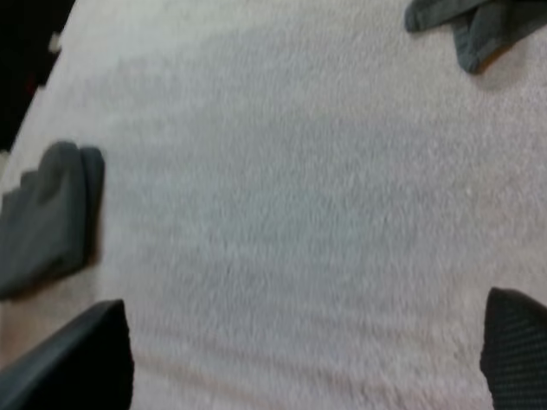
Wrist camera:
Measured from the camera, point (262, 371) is 0.419 m away.
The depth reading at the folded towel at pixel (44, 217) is 0.560 m.
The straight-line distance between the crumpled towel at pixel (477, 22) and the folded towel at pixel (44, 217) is 0.456 m.
